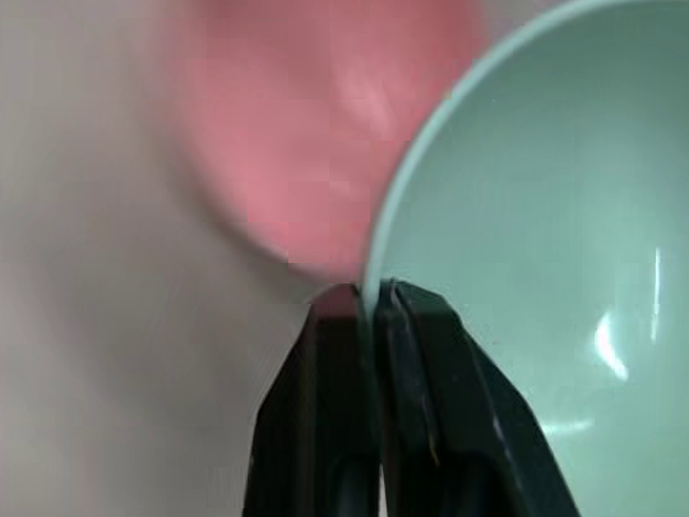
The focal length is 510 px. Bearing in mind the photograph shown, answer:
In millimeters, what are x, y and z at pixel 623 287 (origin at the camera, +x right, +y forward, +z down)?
(74, 137, 8)

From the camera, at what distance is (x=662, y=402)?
0.456 ft

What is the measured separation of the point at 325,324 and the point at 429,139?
3.8cm

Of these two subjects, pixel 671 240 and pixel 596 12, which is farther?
pixel 671 240

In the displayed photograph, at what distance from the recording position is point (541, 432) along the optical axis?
6.7 cm

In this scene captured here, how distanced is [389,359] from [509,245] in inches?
2.55

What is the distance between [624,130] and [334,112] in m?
0.129

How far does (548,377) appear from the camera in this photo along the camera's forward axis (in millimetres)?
136

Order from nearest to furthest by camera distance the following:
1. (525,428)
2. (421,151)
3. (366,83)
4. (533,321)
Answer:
(525,428) < (421,151) < (533,321) < (366,83)

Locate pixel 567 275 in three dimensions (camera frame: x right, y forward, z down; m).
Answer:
(0.057, 0.133, 0.004)

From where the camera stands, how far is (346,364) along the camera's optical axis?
6.9cm

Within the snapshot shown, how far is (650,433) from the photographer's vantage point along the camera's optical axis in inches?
5.44

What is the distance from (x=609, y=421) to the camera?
0.139 meters

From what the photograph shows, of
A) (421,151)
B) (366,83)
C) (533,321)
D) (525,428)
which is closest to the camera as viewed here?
(525,428)

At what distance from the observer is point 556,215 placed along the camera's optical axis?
0.415 ft

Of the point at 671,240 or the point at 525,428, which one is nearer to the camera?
the point at 525,428

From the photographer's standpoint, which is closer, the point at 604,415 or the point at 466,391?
the point at 466,391

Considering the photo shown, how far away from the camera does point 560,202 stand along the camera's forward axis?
0.411 ft

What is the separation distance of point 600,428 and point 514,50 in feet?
0.340

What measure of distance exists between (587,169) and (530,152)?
0.019 m

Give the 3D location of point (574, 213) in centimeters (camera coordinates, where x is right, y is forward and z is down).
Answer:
(5.8, 12.8, -1.1)

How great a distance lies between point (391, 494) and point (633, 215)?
0.102 m

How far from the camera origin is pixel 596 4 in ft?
0.282
